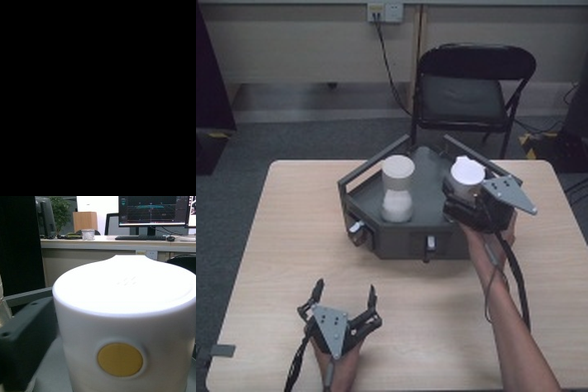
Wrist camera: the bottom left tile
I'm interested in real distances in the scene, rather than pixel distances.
The distance of the spot at (157, 240) from the spot at (18, 215) is about 110 centimeters.
Measured from the camera, the farther of the spot at (157, 240) and the spot at (195, 257) is the spot at (157, 240).
The spot at (179, 256) lies at roughly 82 centimeters from the camera.
